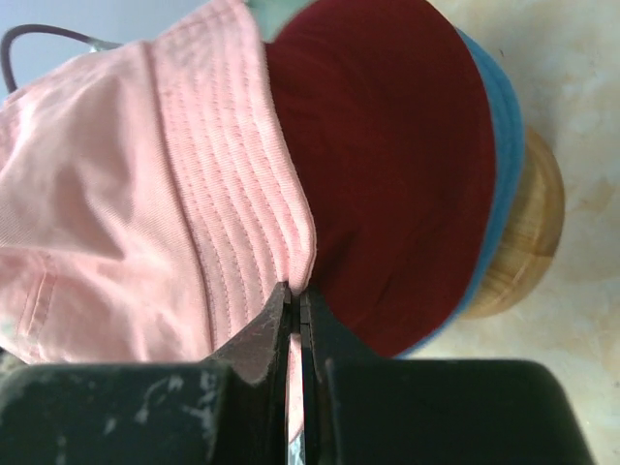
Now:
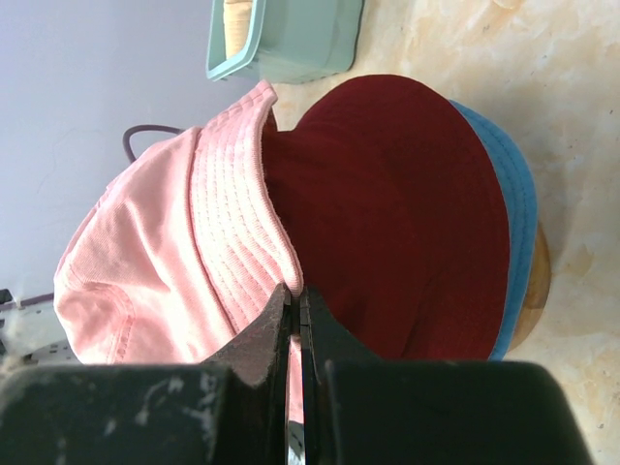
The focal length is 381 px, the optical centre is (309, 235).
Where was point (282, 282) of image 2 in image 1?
moved
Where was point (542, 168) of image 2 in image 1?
[558, 93]
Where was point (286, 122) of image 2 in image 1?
hidden
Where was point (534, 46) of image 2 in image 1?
out of view
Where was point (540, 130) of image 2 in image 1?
[556, 50]
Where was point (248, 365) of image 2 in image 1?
on the gripper
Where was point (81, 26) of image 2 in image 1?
out of view
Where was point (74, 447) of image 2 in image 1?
on the gripper
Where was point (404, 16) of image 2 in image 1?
out of view
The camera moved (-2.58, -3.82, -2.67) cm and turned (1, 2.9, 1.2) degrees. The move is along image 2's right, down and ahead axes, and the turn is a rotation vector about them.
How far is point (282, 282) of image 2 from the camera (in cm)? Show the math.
Match in image 1: it moved, so can't triangulate
Estimated depth ≈ 14.0 cm
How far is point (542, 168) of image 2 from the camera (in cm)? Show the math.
Match in image 1: (558, 93)
Lens distortion: small
Without the rotation = (558, 93) rotated by (-1, -2.9, -1.2) degrees = (527, 100)
Shift in y = 100 - 168 = -68 px
Pixels from centre = 100 - 235 = -135 px
Depth = (focal length · move down - pixels from centre · move ahead) / shift = (381 · (-3.82) - (-135) · (-2.67)) / (-68) = (-1455.42 - 360.45) / (-68) = -1815.87 / (-68) = 26.7 cm
